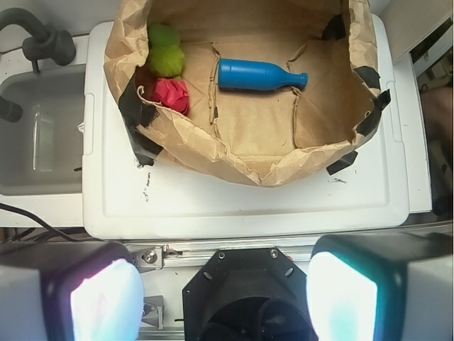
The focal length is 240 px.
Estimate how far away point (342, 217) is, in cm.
28.1
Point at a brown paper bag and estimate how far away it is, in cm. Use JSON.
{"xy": [267, 138], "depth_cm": 29.3}
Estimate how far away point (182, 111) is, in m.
0.264
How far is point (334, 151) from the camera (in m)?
0.178
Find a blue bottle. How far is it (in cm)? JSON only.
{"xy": [260, 76], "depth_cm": 27.5}
